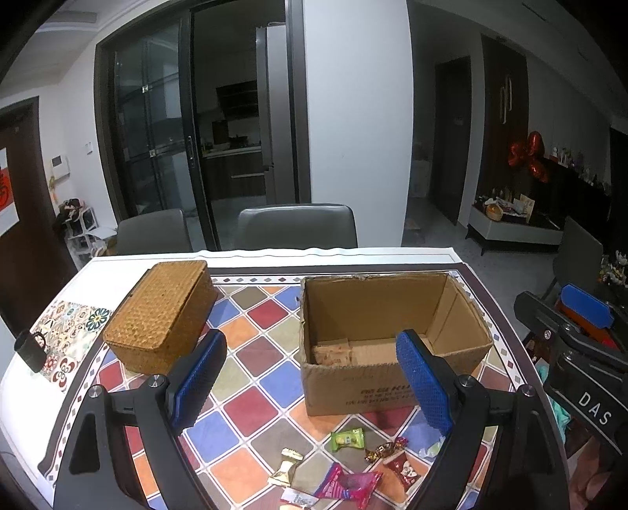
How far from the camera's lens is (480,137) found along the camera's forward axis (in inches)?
67.01

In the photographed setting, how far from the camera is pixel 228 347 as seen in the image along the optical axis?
416mm

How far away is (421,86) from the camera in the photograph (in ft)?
7.931

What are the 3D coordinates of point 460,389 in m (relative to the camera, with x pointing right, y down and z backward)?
(0.054, 0.044, -0.067)

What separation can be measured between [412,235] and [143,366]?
190.8cm

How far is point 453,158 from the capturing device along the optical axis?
2398 millimetres

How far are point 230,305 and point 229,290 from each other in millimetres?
54

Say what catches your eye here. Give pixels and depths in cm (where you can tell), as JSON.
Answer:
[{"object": "woven lidded basket", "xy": [161, 316], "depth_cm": 35.7}, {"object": "brown-gold candy", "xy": [384, 450], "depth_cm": 23.8}, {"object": "pink packet", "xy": [349, 484]}, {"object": "black cup", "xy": [31, 350]}, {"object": "open cardboard box", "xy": [392, 376], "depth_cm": 22.9}]

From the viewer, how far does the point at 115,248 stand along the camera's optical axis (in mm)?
1455

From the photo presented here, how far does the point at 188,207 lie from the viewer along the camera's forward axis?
154.5cm

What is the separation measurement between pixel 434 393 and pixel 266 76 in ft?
5.534

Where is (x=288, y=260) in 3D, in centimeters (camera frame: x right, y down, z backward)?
(-6.2, -1.7, -65.7)

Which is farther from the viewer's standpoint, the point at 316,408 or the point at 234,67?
the point at 234,67

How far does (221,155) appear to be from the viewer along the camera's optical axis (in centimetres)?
297.1

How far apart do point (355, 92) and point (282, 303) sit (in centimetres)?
115.8

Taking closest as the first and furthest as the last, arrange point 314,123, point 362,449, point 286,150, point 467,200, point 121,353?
point 362,449, point 121,353, point 314,123, point 286,150, point 467,200

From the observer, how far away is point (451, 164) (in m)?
2.475
